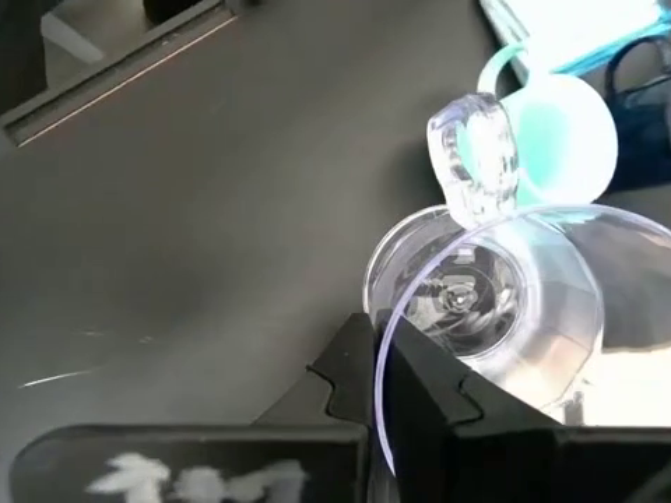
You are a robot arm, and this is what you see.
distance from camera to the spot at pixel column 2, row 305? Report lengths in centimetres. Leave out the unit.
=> 26.9
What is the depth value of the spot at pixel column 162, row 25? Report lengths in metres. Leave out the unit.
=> 0.308
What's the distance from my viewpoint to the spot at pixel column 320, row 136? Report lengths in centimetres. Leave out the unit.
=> 34.6
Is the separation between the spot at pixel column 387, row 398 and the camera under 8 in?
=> yes
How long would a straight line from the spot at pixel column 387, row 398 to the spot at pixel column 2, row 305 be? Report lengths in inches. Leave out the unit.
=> 11.0
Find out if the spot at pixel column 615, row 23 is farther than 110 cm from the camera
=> no
